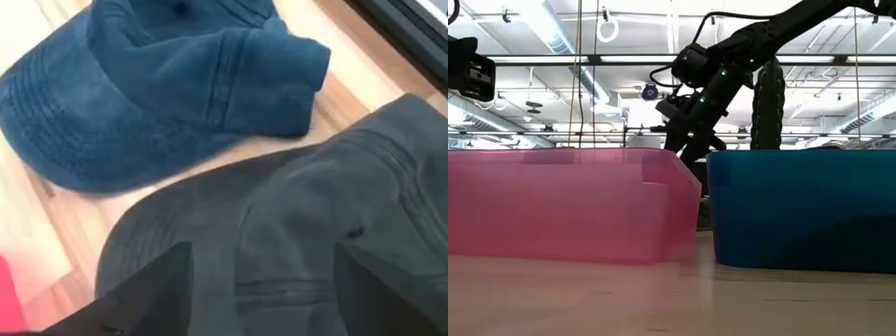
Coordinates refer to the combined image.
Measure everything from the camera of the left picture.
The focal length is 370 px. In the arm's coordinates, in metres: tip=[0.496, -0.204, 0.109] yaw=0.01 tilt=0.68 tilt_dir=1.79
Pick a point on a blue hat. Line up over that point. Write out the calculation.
Blue hat: pixel (158, 83)
Going straight down, the gripper lands at: (283, 284)
Error right in the image ≈ -0.061 m
Error up in the image ≈ 0.104 m
Image right, in the arm's axes = (cos(yaw), sin(yaw)) = (cos(0.01), sin(0.01)) = (1.000, 0.010)
Image up, in the arm's axes = (-sin(yaw), cos(yaw)) = (-0.010, 1.000)
Move = error right * image right + error up * image up = -0.061 * (1.000, 0.010) + 0.104 * (-0.010, 1.000) = (-0.062, 0.103) m
New position = tip + move = (0.496, -0.204) + (-0.062, 0.103) = (0.434, -0.101) m
Length of the move = sqrt((-0.062)^2 + 0.103^2) = 0.120 m
Lined up already (within 0.02 m)? 0.120 >= 0.02, so no
